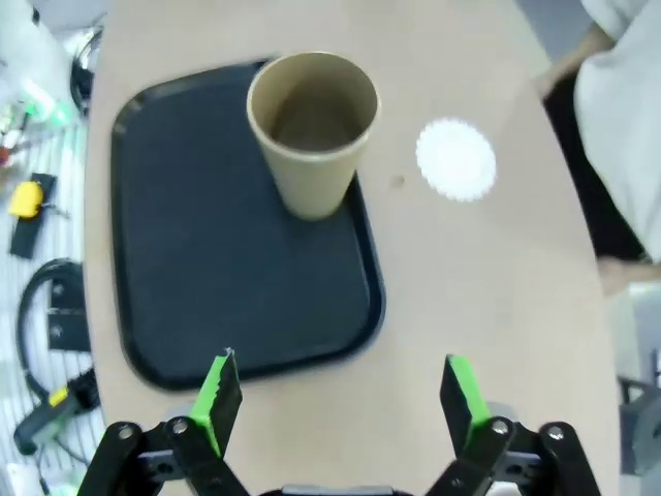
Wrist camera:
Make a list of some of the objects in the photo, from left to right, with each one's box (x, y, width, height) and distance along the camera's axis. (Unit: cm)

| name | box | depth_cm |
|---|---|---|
| black tray | [111, 62, 274, 328] | 35.7 |
| beige cup | [247, 52, 132, 168] | 30.0 |
| white scalloped coaster | [416, 118, 81, 84] | 39.6 |

